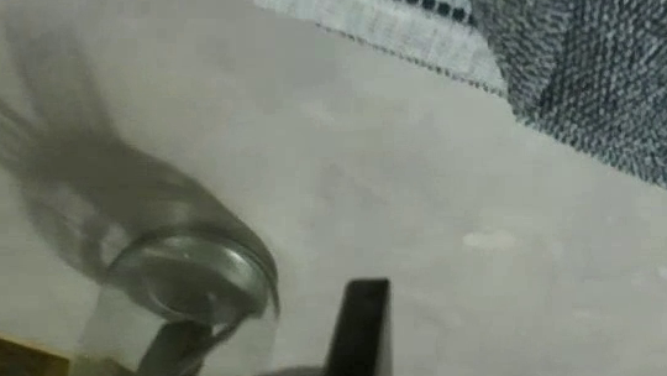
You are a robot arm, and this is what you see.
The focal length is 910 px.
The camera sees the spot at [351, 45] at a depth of thirty-five centimetres.
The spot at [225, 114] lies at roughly thirty-eight centimetres from the camera.
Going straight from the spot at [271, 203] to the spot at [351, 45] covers nine centimetres.
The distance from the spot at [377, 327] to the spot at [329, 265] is twenty-nine centimetres.
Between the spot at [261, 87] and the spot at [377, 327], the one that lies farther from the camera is the spot at [261, 87].
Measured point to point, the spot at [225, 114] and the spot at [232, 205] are five centimetres apart.
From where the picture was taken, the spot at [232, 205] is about forty-one centimetres away.
